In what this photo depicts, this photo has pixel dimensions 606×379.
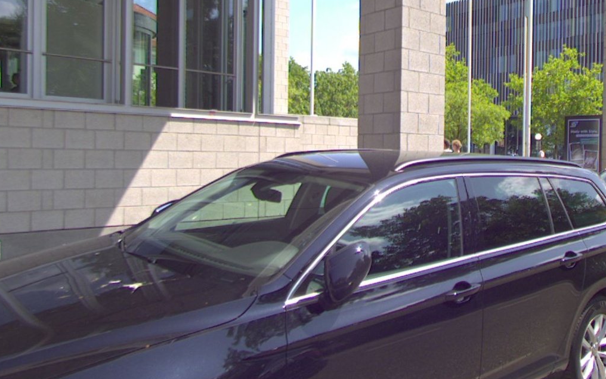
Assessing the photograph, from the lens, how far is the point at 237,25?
7.97 meters

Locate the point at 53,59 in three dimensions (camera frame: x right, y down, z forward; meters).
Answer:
(-3.00, -1.54, 7.60)

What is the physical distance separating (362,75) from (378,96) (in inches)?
12.9

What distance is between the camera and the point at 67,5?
7729mm

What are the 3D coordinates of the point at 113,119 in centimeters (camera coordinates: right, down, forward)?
(-202, -74, 670)

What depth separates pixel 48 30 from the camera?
24.7ft

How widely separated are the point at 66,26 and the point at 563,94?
144ft

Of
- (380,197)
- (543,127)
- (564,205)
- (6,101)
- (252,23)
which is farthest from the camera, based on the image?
(543,127)

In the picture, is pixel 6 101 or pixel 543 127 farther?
pixel 543 127

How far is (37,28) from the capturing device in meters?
6.62

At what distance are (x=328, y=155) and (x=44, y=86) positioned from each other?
17.8ft

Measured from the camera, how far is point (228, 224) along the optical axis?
148 inches

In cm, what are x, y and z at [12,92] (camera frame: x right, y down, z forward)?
(-300, -99, 657)

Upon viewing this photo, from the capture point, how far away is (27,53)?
6.57 meters

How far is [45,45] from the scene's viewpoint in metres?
7.50

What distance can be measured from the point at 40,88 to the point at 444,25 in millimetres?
4838

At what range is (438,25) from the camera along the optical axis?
5862mm

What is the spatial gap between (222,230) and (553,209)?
6.53 ft

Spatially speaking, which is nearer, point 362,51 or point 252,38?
point 362,51

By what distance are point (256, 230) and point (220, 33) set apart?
538cm

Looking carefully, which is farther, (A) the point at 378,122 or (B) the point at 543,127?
(B) the point at 543,127

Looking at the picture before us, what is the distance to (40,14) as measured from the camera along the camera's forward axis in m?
7.46

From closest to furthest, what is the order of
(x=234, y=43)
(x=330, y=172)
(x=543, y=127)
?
1. (x=330, y=172)
2. (x=234, y=43)
3. (x=543, y=127)
